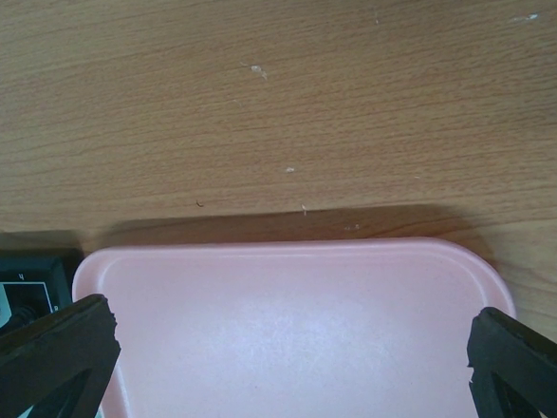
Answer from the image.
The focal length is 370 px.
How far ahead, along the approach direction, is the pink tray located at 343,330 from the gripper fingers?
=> Counting only the direction the gripper points, the pink tray located at 343,330 is ahead of the jaw tips by 6.1 centimetres.
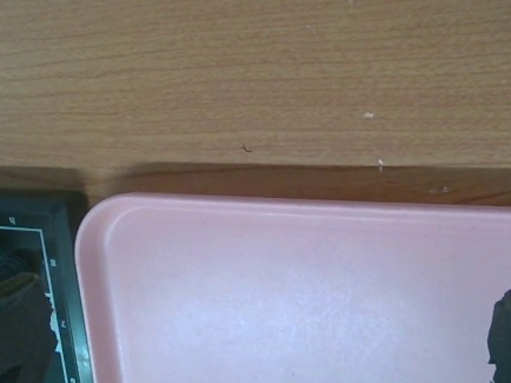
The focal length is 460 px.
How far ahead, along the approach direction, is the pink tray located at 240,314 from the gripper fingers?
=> Counting only the direction the gripper points, the pink tray located at 240,314 is ahead of the jaw tips by 8.2 centimetres.
